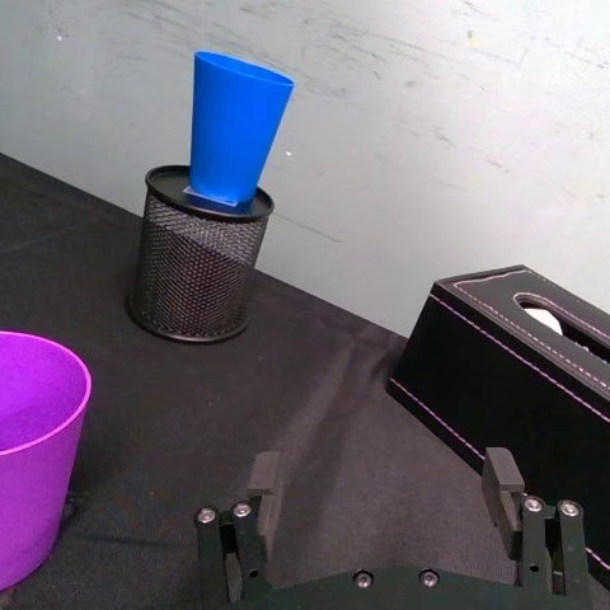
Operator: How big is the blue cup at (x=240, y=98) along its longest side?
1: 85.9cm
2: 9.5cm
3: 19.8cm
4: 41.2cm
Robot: 2
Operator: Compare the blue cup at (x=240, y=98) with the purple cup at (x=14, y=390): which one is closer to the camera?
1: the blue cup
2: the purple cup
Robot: 2
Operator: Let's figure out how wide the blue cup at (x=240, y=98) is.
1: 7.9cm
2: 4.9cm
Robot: 2
